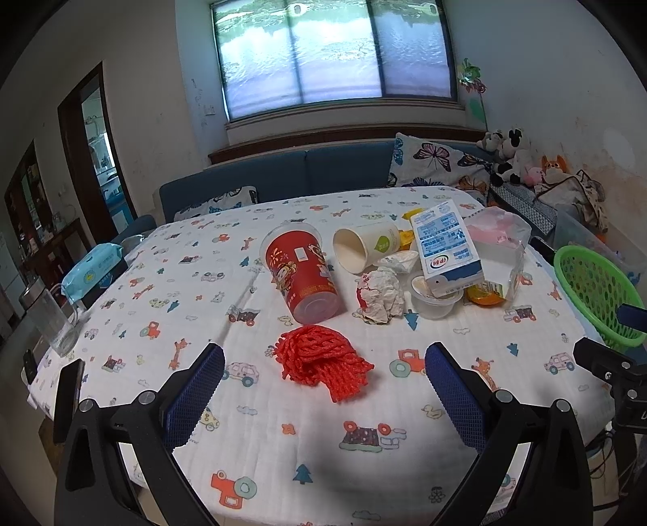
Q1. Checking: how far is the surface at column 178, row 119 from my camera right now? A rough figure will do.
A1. 124 centimetres.

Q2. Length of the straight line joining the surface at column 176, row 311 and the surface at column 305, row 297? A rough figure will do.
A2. 24 centimetres.

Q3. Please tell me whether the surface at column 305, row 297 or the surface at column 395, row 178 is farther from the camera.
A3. The surface at column 395, row 178.

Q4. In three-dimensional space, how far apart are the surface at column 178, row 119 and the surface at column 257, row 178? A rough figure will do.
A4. 78 centimetres.

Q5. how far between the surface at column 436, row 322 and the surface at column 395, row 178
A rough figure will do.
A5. 113 centimetres.

